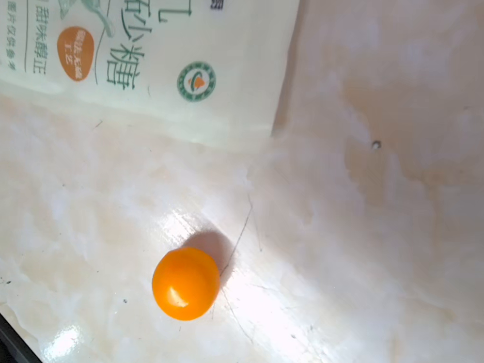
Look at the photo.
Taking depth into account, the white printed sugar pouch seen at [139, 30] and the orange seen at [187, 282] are eleven centimetres apart.
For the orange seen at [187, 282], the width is three centimetres.
